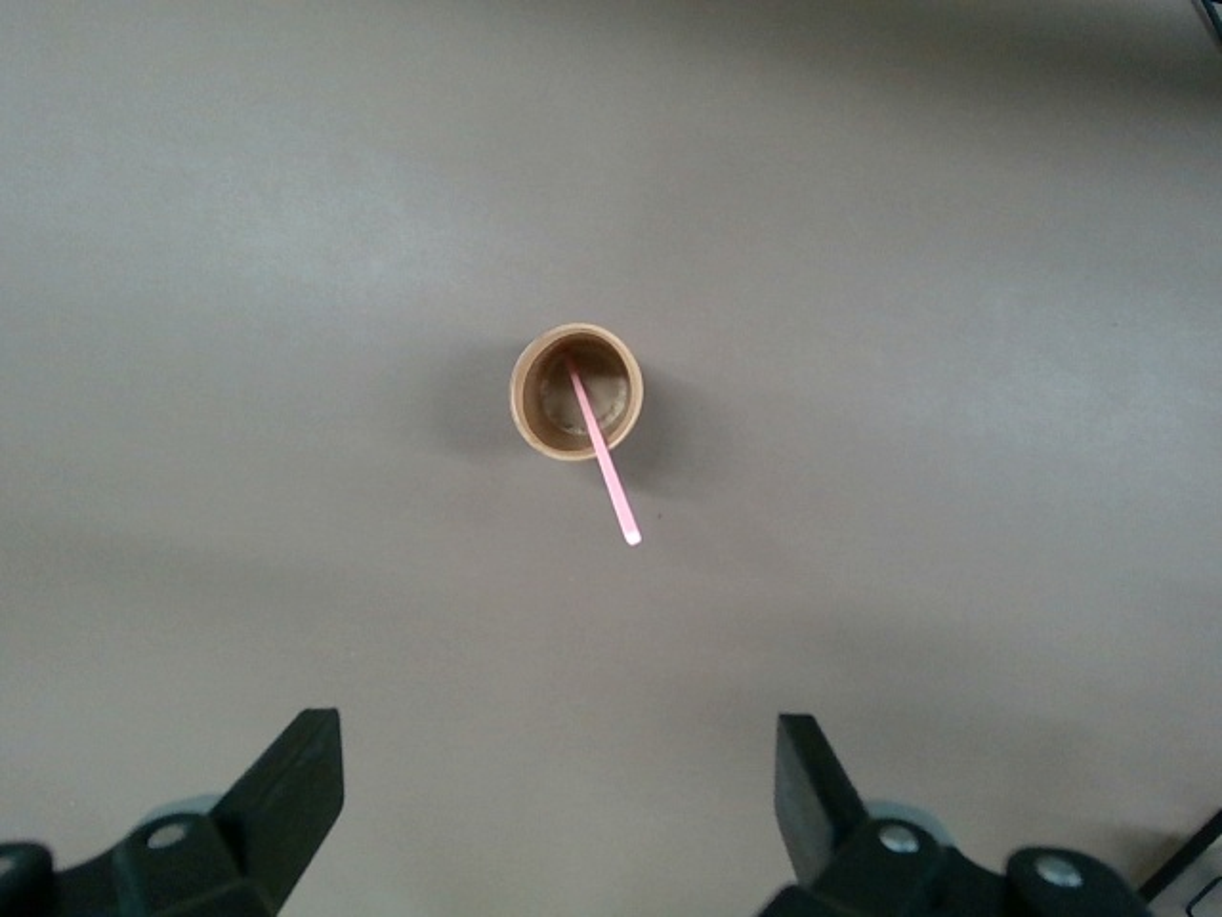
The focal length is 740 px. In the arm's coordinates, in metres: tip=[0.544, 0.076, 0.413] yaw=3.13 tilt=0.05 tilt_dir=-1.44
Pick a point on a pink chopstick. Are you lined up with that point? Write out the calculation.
Pink chopstick: pixel (631, 530)
Where the gripper would land: (601, 502)
Offset right in the picture ~ 0.019 m
Offset up in the picture ~ 0.010 m, after correcting for the viewing angle (in raw pixels, the point is below the landing spot)
Picture right, in the arm's axes = (cos(yaw), sin(yaw)) = (cos(3.13), sin(3.13)) = (-1.000, 0.012)
Picture up, in the arm's axes = (-sin(yaw), cos(yaw)) = (-0.012, -1.000)
Move = offset right * picture right + offset up * picture up = 0.019 * (-1.000, 0.012) + 0.010 * (-0.012, -1.000) = (-0.019, -0.010) m
Target = tip + move = (0.544, 0.076) + (-0.019, -0.010) = (0.525, 0.066) m
Distance to move = sqrt((-0.019)**2 + (-0.010)**2) = 0.021 m
Lined up (within 0.02 m)? 0.021 >= 0.02, so no
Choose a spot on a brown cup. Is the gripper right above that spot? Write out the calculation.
Brown cup: pixel (608, 392)
Where the gripper would land: (601, 502)
Offset right in the picture ~ 0.007 m
Offset up in the picture ~ 0.085 m
Picture right, in the arm's axes = (cos(yaw), sin(yaw)) = (cos(3.13), sin(3.13)) = (-1.000, 0.012)
Picture up, in the arm's axes = (-sin(yaw), cos(yaw)) = (-0.012, -1.000)
Move = offset right * picture right + offset up * picture up = 0.007 * (-1.000, 0.012) + 0.085 * (-0.012, -1.000) = (-0.008, -0.085) m
Target = tip + move = (0.544, 0.076) + (-0.008, -0.085) = (0.536, -0.009) m
Distance to move = sqrt((-0.008)**2 + (-0.085)**2) = 0.085 m
Lined up (within 0.02 m)? 0.085 >= 0.02, so no
